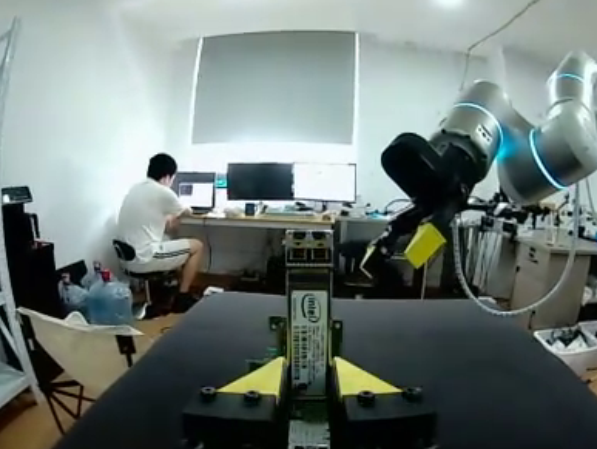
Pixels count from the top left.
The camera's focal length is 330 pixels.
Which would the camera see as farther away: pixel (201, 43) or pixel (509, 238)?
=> Pixel (201, 43)
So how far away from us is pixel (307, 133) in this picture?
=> About 9.9ft
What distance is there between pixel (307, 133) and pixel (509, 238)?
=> About 6.6ft
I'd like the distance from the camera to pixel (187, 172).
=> About 9.8ft
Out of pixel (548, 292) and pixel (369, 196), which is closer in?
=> Pixel (548, 292)
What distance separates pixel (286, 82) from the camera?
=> About 9.8ft
